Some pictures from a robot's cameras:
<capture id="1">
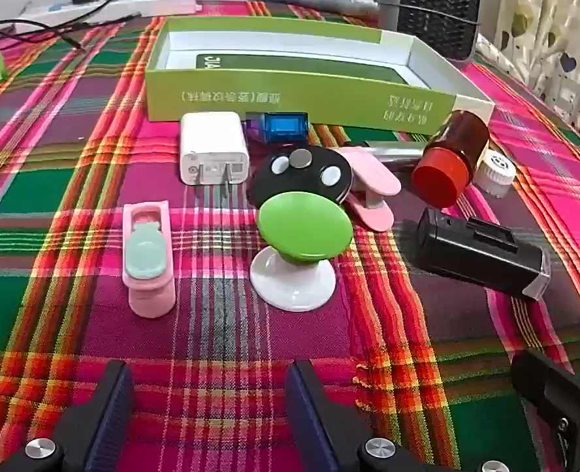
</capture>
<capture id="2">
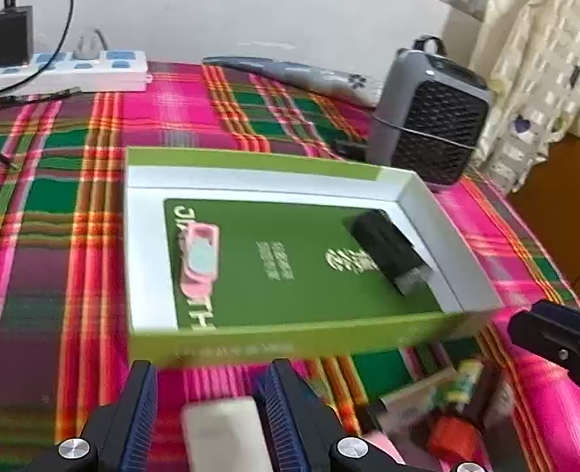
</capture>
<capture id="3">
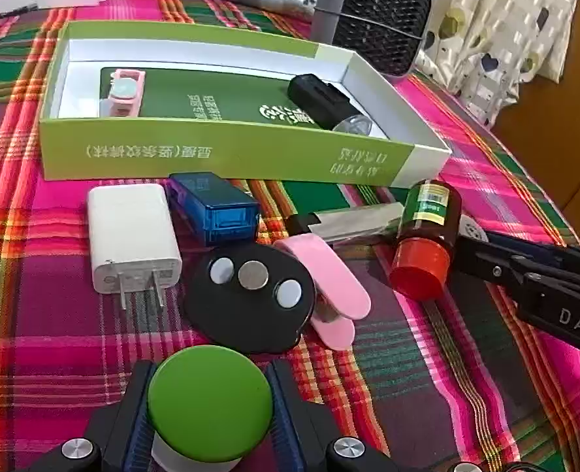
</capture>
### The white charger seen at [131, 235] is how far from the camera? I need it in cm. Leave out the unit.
13.5

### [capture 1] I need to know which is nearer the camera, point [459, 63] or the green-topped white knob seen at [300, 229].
green-topped white knob seen at [300, 229]

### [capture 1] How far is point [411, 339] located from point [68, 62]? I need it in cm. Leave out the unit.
36.4

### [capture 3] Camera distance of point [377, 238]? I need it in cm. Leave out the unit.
20.4

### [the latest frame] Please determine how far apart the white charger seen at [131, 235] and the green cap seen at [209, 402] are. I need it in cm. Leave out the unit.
7.0

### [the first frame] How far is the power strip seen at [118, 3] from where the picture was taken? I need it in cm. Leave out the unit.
42.9

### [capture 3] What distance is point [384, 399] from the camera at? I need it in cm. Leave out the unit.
14.7

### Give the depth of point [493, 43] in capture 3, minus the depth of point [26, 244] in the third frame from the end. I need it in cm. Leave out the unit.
63.8

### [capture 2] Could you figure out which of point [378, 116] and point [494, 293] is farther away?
point [378, 116]

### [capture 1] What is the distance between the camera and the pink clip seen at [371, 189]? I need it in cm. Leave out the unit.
17.1

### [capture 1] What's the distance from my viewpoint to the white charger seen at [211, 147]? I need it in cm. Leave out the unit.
18.3

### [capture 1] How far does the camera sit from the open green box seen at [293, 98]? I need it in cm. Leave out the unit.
23.7

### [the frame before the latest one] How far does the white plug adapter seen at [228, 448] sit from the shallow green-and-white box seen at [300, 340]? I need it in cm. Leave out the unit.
6.4

